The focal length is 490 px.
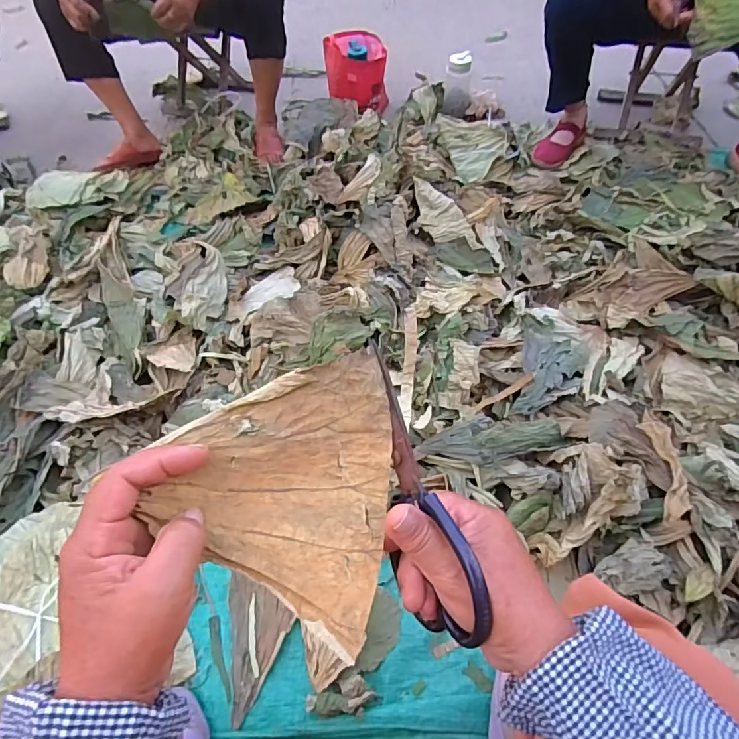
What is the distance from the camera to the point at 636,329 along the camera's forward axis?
3.395 ft

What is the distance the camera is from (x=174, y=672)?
769mm

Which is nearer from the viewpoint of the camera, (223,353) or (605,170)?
(223,353)

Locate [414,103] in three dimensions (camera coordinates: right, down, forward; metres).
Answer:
(0.153, -0.897, 1.671)

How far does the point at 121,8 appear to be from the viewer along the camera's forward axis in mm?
1157

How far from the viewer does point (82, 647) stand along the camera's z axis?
0.247 metres

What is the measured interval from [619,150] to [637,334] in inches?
32.83

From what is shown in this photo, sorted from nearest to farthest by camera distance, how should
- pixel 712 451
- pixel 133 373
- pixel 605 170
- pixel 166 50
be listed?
pixel 712 451, pixel 133 373, pixel 605 170, pixel 166 50

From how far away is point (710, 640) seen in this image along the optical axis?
726 mm

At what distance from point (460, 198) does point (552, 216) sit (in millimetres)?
252

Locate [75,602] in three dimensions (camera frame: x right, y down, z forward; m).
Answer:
(-0.151, 0.119, 0.253)

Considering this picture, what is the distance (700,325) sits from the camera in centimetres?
103.7

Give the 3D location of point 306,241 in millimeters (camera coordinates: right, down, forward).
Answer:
(-153, -313, 1206)

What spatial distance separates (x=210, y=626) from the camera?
811 millimetres

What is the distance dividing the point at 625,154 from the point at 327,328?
1207mm

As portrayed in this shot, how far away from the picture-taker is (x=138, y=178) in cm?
153.7

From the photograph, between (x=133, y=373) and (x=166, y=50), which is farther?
(x=166, y=50)

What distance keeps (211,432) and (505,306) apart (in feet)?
2.821

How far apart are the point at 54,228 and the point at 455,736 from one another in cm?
147.0

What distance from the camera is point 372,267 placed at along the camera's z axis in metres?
1.055

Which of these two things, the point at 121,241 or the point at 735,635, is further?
the point at 121,241

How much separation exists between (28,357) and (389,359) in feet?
2.473

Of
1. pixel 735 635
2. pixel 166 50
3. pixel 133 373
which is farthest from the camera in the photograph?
pixel 166 50
